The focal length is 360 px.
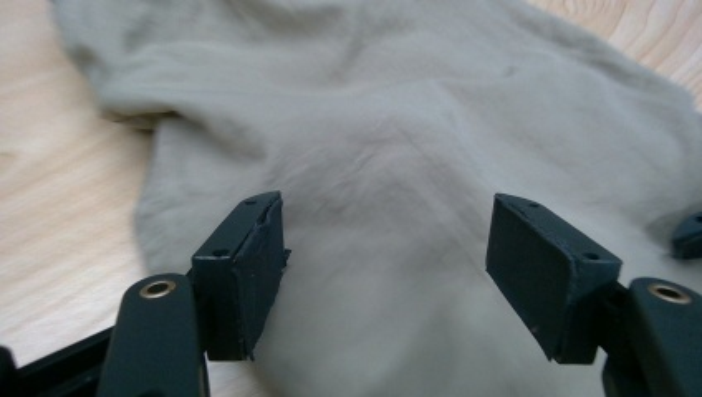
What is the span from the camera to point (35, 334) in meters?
0.122

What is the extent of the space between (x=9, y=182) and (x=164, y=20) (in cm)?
9.7

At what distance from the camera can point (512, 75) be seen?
0.565ft

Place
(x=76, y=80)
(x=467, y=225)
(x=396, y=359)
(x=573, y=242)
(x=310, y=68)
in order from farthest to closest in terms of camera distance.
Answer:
(x=76, y=80)
(x=310, y=68)
(x=467, y=225)
(x=396, y=359)
(x=573, y=242)

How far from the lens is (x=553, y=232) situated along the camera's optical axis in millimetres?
69

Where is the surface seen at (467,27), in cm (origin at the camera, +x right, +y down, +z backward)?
(6.1, -9.0, -18.7)

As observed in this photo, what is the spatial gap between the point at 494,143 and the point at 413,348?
93 millimetres

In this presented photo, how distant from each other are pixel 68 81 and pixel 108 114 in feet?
0.141

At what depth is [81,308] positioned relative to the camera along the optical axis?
0.127 m

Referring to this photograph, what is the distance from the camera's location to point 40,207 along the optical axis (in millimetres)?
147

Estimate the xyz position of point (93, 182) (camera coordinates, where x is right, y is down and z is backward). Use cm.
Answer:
(-11.2, -0.7, -15.5)

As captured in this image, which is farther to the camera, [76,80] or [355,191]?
[76,80]

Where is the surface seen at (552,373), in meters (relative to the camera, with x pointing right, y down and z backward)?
(0.051, 0.045, -0.091)

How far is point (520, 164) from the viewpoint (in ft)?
0.466

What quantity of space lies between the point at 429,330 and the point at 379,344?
0.014 meters

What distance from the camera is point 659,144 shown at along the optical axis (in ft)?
0.490

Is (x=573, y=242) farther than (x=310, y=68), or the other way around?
(x=310, y=68)

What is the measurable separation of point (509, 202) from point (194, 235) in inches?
3.41

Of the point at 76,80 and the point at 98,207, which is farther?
the point at 76,80

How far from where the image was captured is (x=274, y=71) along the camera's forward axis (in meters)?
0.157

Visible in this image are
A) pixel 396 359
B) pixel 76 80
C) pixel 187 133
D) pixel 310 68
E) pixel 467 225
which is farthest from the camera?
pixel 76 80

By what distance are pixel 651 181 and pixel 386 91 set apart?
11.0 centimetres

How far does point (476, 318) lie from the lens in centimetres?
9.6
